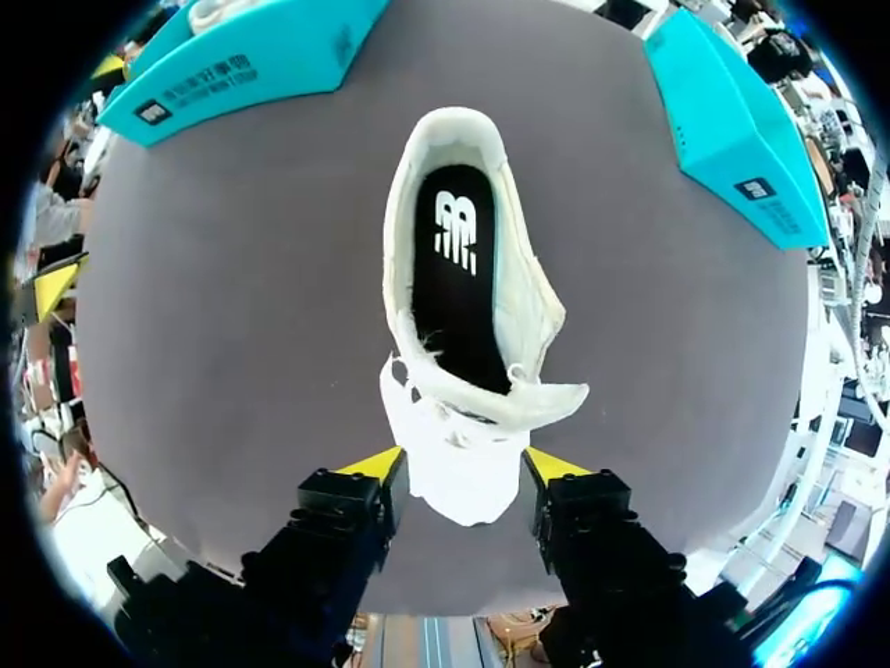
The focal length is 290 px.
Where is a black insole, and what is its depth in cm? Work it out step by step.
Location: (452, 299)
Endpoints: (413, 285), (493, 278)
Span in pixels = sqrt((493 - 413)^2 + (285 - 278)^2) = 80 px
Actual span: about 5.6 cm
Distance = focal length * actual span / span in pixels = 290 * 5.6 / 80 = 20.3 cm
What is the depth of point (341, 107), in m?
0.199
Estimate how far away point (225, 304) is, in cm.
20.7
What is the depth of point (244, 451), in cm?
22.3
